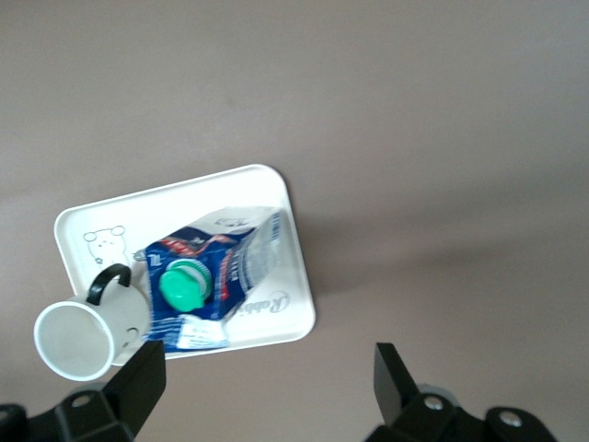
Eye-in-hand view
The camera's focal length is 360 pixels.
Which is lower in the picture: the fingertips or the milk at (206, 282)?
the fingertips
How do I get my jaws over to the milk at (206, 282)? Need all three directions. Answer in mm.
left 49 millimeters / up 11 millimeters / forward 76 millimeters
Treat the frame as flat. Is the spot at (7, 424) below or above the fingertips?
below
